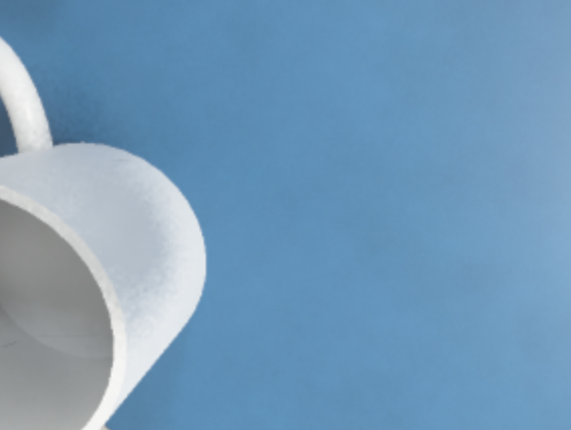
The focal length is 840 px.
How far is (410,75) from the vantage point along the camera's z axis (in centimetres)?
27.8

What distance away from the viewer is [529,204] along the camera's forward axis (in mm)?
280

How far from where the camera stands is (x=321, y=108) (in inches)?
11.15

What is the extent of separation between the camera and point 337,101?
282mm

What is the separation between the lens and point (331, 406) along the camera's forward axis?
0.984ft

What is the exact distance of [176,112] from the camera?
0.950ft

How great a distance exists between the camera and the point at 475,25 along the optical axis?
273 mm

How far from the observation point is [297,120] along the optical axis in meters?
0.285
